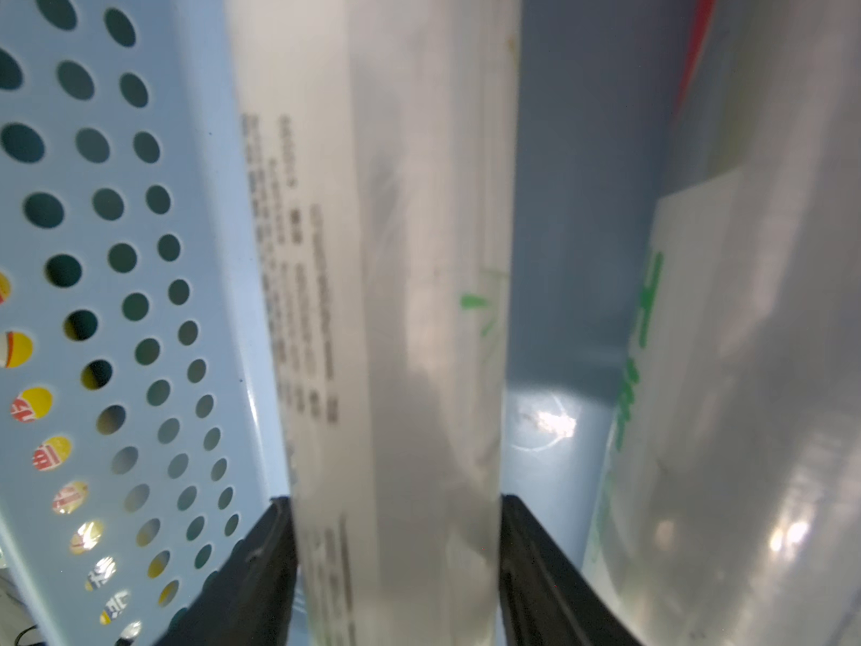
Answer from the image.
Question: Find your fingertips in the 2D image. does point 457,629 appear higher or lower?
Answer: Lower.

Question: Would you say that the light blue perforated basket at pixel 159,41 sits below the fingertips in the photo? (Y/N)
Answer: N.

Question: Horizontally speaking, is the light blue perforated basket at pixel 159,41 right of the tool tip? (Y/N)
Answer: N.

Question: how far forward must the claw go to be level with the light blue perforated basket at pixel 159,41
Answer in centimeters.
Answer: 6.5 cm.

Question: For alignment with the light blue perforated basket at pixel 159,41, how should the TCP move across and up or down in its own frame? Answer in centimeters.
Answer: 7.1 cm left / 10.7 cm up.

